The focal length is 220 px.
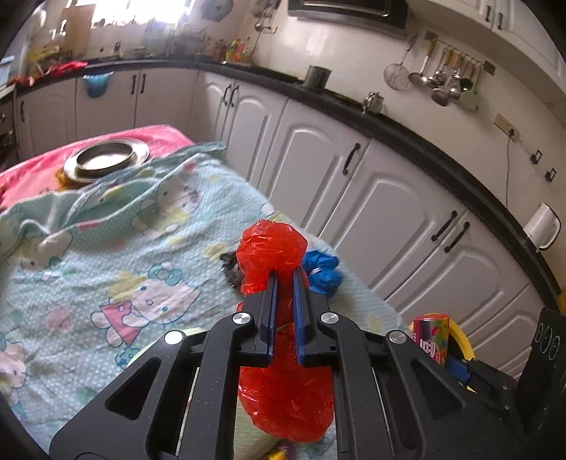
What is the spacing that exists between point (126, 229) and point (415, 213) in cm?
74.6

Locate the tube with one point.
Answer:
(431, 336)

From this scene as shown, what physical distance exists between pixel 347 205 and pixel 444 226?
36.2 centimetres

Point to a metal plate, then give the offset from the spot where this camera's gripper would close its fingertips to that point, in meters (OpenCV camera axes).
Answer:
(106, 161), offset (-0.354, -0.163, 0.187)

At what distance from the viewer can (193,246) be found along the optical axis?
0.856ft

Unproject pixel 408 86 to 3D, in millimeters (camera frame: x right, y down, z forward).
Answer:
(688, -759, 862)

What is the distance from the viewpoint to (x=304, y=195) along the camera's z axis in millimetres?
905

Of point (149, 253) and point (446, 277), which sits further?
point (446, 277)

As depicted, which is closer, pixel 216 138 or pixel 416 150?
pixel 416 150

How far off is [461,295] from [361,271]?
427 mm

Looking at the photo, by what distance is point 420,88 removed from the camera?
0.83 metres

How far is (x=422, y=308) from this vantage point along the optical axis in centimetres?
66.8

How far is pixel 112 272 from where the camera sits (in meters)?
0.19

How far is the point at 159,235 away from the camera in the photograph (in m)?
0.25

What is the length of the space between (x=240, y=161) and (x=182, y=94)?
684mm

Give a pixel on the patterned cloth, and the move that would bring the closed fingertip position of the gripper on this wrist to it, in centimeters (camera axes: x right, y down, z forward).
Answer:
(106, 247), offset (-21.7, -0.7, 7.3)

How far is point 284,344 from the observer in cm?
9.4

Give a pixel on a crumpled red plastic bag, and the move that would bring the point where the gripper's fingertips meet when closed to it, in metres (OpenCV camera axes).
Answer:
(272,244), offset (-0.005, -0.024, -0.013)

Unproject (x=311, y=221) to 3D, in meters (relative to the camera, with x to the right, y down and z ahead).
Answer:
(0.121, -0.017, 0.923)

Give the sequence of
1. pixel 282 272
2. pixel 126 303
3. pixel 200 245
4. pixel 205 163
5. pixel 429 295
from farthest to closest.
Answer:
pixel 429 295
pixel 205 163
pixel 200 245
pixel 126 303
pixel 282 272

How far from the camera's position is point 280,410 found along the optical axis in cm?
7.5
